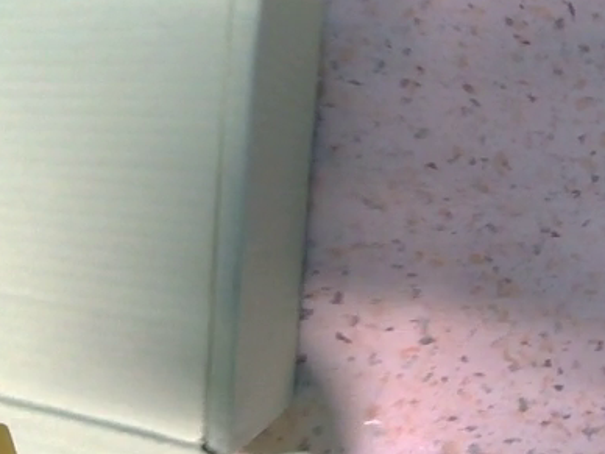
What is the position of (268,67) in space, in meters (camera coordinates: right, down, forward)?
(-0.007, -0.033, 0.128)

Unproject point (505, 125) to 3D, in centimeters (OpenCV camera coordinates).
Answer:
(4.8, -2.4, 14.4)

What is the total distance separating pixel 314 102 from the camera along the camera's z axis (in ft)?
0.511

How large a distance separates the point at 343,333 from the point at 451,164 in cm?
5.0

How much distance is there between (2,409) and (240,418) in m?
0.058

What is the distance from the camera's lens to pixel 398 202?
0.151 meters

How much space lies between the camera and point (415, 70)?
5.93 inches

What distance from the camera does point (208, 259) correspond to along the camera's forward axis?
12.4 cm

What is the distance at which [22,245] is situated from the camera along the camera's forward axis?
0.458ft

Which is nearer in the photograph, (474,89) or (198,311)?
(198,311)

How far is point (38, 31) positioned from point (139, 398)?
8.5cm

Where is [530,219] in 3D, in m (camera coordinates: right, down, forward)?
(0.053, -0.002, 0.141)

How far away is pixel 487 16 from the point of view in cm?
14.5

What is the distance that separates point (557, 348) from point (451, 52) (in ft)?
0.244

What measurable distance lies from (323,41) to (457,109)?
0.129 feet

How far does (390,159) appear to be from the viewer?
152mm

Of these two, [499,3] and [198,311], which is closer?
[198,311]

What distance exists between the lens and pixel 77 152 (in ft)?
0.441

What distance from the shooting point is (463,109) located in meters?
0.147

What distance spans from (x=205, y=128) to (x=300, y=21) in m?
0.039
